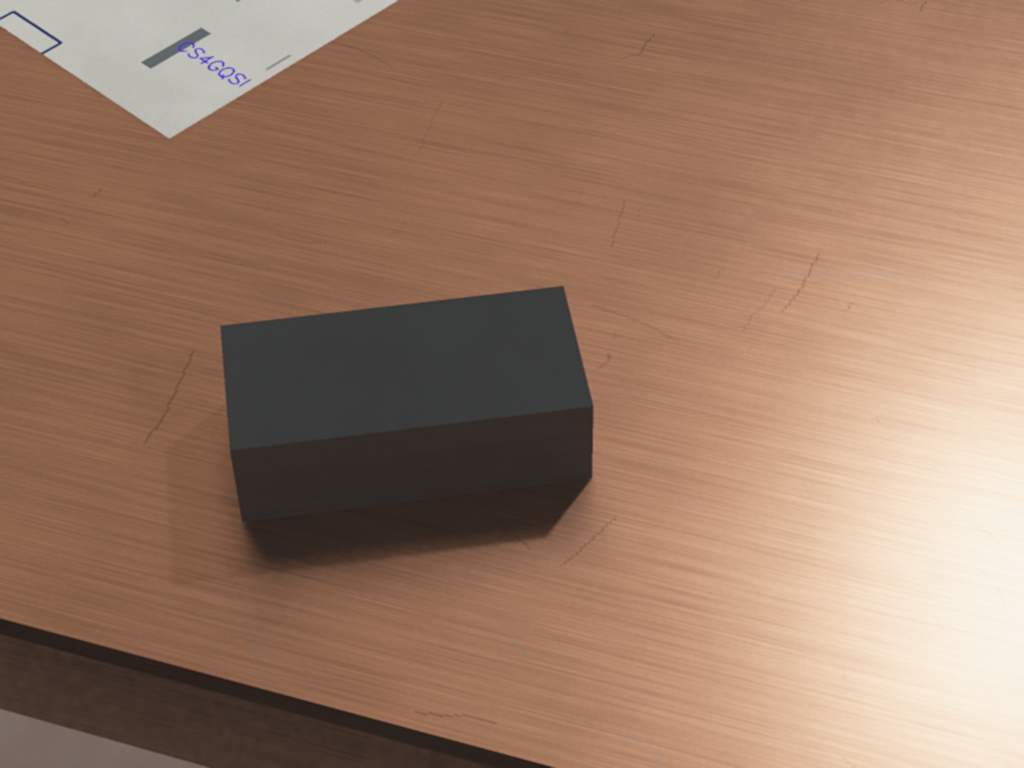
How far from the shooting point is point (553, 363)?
39.4 cm

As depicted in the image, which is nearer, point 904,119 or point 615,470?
point 615,470

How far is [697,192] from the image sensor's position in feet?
1.507

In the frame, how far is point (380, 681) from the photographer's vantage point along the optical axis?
36.8cm

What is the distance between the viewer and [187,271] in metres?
0.444

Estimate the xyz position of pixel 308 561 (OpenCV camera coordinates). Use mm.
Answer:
(-38, 33, 387)

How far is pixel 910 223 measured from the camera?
451 mm

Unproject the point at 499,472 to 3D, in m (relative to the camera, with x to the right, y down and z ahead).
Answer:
(-0.002, 0.017, 0.395)

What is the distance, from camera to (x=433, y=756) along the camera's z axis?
1.184ft

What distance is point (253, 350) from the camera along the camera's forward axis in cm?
39.8

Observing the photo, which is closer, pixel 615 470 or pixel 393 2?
pixel 615 470

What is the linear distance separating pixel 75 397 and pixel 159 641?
0.218 feet

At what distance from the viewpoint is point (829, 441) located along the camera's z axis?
0.407 metres

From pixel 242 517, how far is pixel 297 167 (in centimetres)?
10.5

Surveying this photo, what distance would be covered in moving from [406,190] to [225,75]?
0.062 metres

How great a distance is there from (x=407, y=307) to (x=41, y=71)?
5.54 inches

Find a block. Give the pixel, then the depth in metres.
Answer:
[405, 403], 0.387 metres

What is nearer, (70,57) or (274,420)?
(274,420)
